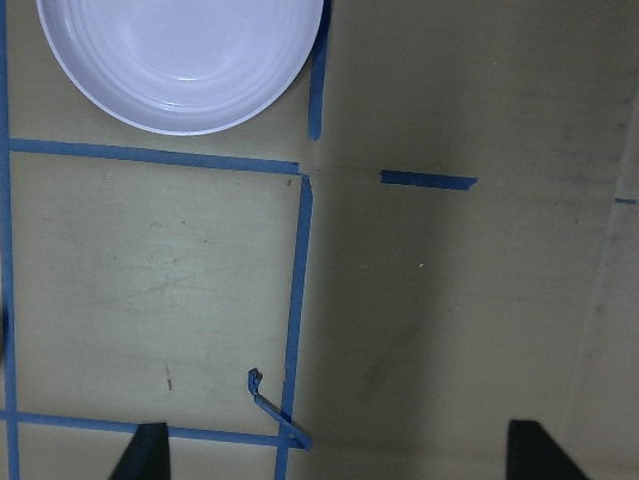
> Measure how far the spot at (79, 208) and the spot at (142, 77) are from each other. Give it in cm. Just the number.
11.7
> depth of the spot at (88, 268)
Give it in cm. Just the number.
44.6
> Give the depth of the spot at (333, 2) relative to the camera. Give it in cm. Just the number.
39.5
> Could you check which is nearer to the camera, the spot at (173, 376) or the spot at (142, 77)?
spot at (142, 77)
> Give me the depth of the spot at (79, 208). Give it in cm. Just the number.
43.4
